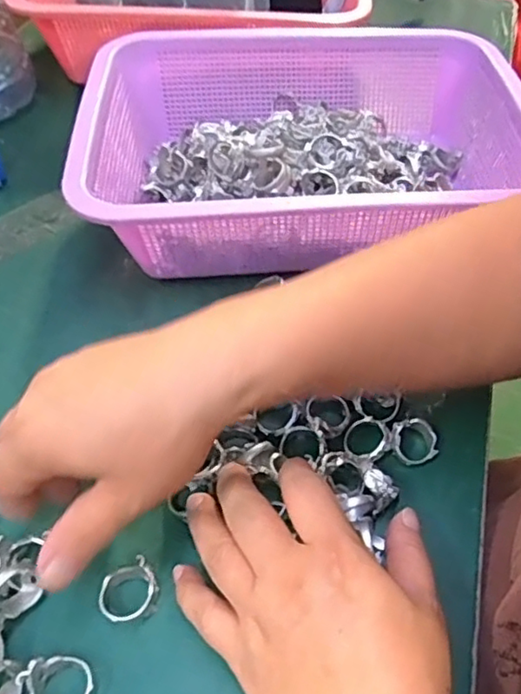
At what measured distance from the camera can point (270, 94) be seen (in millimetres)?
495

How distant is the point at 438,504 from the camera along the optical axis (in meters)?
0.31

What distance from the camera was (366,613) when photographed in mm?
218

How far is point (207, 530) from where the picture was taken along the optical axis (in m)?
0.27

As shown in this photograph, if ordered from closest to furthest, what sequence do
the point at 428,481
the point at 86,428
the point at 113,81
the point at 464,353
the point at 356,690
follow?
the point at 356,690 → the point at 86,428 → the point at 464,353 → the point at 428,481 → the point at 113,81

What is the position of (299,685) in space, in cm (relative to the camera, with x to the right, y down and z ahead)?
(1.4, 12.2, 21.4)

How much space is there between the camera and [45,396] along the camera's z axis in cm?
24.3

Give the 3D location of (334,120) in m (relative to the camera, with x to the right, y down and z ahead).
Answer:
(0.052, -0.155, 0.415)

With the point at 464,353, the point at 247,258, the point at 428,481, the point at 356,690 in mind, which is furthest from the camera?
the point at 247,258

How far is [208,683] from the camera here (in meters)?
0.26

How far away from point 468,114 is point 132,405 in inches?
15.90

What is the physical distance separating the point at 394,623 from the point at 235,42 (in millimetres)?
430

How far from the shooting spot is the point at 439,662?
0.714 ft

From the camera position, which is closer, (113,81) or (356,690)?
(356,690)

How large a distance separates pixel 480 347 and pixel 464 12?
56.5cm

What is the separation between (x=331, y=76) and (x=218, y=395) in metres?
0.36

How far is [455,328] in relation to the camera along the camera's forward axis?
0.26 metres

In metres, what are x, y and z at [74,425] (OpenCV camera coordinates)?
(-0.068, 0.030, 0.233)

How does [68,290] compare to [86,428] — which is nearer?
[86,428]

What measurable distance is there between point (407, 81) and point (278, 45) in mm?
109

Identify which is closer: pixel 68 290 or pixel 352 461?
pixel 352 461

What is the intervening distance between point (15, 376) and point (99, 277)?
88mm

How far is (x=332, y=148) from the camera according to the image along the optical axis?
0.40 m
